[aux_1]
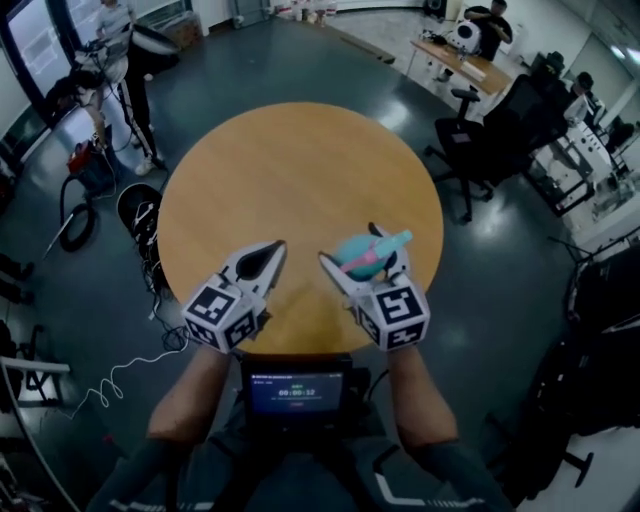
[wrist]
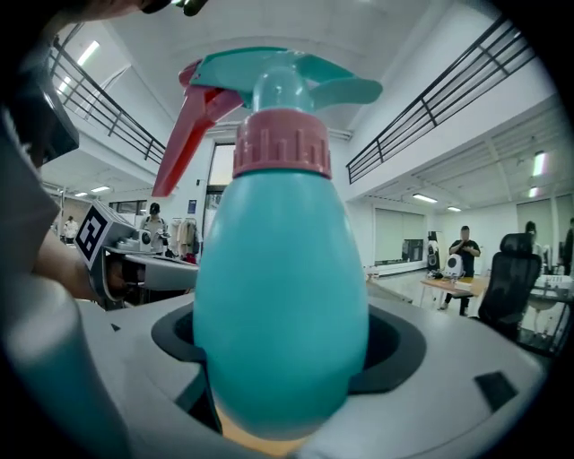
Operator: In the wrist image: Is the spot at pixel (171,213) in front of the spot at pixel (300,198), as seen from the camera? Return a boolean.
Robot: False
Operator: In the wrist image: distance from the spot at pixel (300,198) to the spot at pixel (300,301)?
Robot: 0.2 ft.
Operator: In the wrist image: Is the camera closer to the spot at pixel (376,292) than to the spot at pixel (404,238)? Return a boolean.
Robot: True
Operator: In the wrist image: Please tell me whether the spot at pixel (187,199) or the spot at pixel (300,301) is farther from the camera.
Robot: The spot at pixel (187,199).
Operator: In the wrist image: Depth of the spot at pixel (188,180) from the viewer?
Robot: 11.9 ft.
